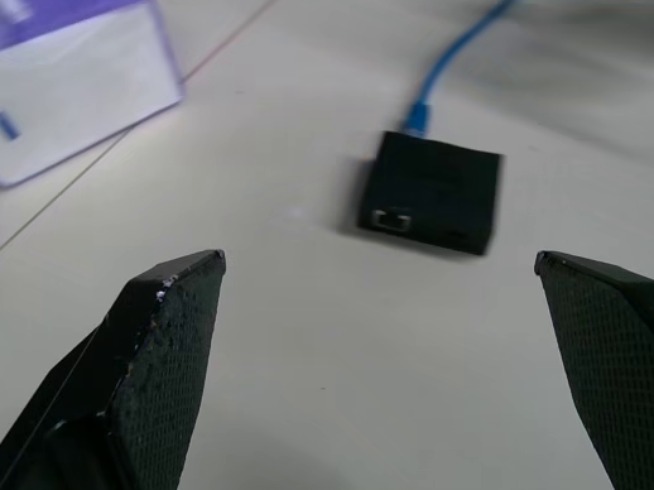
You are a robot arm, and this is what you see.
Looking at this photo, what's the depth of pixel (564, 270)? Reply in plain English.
The z-distance from the camera to pixel (564, 270) is 0.091 m.

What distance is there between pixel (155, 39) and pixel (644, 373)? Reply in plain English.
Pixel (644, 373) lies at a distance from pixel (155, 39) of about 0.231 m.

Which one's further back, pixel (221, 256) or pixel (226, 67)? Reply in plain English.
Of pixel (221, 256) and pixel (226, 67), the more remote from the camera is pixel (226, 67).

